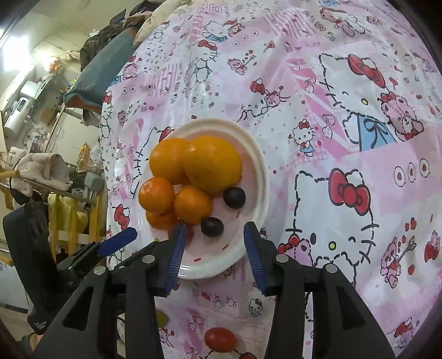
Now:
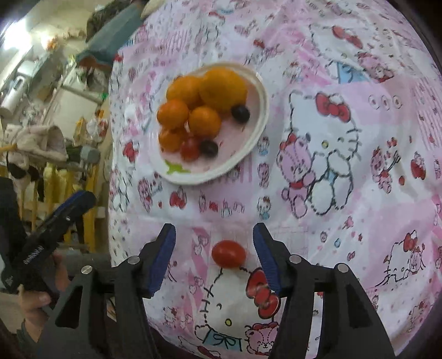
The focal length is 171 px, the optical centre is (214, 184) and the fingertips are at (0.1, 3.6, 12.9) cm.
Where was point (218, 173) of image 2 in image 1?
[208, 272]
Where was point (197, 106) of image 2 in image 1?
[184, 184]
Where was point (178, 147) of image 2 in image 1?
[168, 228]
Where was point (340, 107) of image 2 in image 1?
[359, 190]
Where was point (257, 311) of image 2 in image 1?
out of view
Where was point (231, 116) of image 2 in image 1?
[223, 199]
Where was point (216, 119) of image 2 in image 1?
[204, 206]
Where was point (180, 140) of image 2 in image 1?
[168, 221]
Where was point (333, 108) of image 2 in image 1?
[350, 193]
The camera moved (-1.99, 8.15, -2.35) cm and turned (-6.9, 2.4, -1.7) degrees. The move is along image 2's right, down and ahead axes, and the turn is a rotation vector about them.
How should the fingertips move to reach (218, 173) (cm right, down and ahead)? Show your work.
Match in image 1: (208, 272)
Lens distortion: too large to triangulate
Depth by eye ≈ 18.8 cm
Right of the camera = (x − centre x) × depth ÷ focal length = (218 − 214) × 18.8 ÷ 171 = 0.4 cm
Down from the camera = (y − centre y) × depth ÷ focal length = (173 − 184) × 18.8 ÷ 171 = -1.2 cm
From the fingertips = (right, down, depth) − fingertips = (0.4, -1.2, 18.8) − (0.1, 3.6, 12.9) = (0.3, -4.8, 5.9) cm
Is that point where the fingertips would close? no
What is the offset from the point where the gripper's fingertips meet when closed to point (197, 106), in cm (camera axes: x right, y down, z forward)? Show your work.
Match in image 1: (184, 184)
Lens distortion: too large to triangulate
Depth by eye ≈ 22.5 cm
Right of the camera ≈ -2.4 cm
Down from the camera ≈ -11.1 cm
From the fingertips = (right, down, depth) − fingertips = (-2.4, -11.1, 22.5) − (0.1, 3.6, 12.9) = (-2.5, -14.7, 9.6) cm
Is that point where the fingertips would close? no
